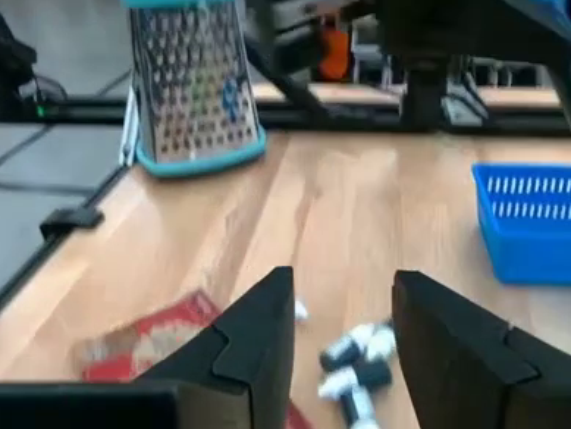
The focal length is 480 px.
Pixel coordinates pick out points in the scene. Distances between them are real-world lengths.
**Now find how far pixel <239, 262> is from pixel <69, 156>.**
248.1 cm

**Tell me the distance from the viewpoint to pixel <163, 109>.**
52.4 cm

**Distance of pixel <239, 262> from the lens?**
42.6 cm

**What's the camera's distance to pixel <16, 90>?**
70.0 cm

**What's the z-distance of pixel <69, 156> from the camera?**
260.2 cm

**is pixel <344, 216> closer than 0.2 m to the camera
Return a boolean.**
False

